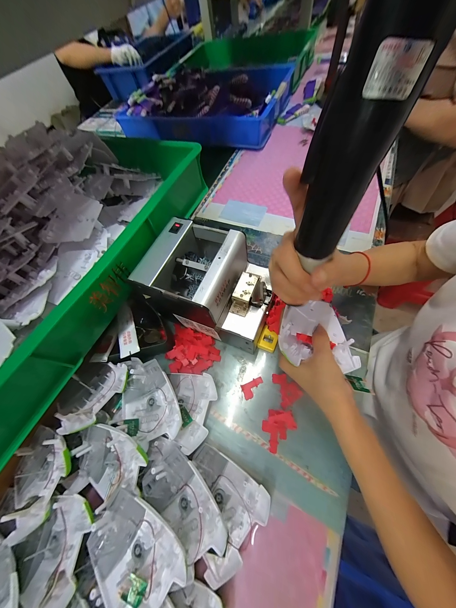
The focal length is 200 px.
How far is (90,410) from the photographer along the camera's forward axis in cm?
27.6

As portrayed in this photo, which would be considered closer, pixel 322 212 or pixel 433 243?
pixel 322 212

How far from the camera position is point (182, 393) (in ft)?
1.029

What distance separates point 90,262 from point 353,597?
2.309ft

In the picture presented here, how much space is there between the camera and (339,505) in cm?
24.3

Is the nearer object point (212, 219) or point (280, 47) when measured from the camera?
point (212, 219)

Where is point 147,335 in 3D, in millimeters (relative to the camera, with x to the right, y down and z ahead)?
(-142, 56, 346)

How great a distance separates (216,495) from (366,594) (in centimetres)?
41.7

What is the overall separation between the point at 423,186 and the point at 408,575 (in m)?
0.832

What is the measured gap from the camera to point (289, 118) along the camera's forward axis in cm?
63.7

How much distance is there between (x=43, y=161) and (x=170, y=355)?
1.221 ft

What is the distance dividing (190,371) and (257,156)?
639mm

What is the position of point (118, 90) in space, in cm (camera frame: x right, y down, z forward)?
(-49.7, -96.8, 89.0)

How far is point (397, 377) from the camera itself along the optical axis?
0.281m

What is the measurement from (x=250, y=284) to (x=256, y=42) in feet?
3.804

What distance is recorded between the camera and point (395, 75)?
0.279 ft

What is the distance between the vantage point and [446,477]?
0.627ft

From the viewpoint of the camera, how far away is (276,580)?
223 millimetres

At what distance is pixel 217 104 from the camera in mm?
620

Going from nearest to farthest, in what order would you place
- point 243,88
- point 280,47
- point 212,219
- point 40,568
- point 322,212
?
point 322,212, point 40,568, point 212,219, point 243,88, point 280,47

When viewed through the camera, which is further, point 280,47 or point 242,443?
point 280,47

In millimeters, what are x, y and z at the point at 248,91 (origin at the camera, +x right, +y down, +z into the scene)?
(76, -775, 715)

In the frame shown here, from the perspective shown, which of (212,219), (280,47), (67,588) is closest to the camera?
(67,588)
